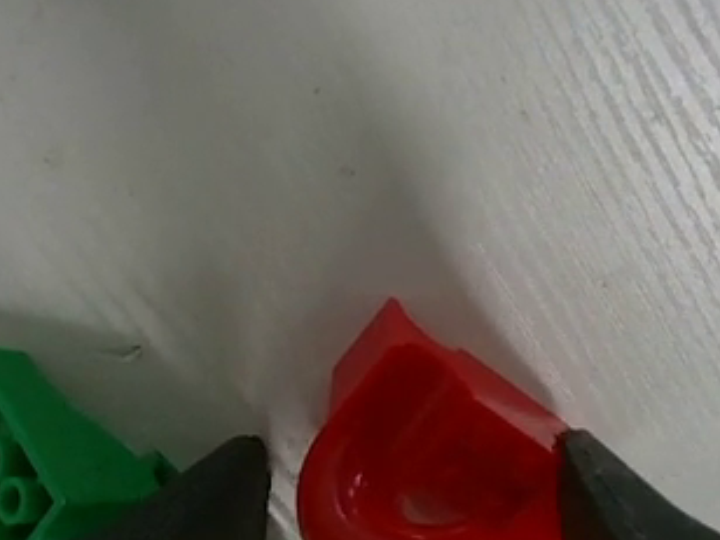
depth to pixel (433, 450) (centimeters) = 13.7
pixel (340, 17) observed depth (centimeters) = 13.2
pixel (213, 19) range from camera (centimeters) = 13.2
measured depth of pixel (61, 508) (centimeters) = 12.4
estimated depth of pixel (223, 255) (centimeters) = 14.2
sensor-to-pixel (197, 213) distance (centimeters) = 14.0
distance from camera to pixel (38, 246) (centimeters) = 14.2
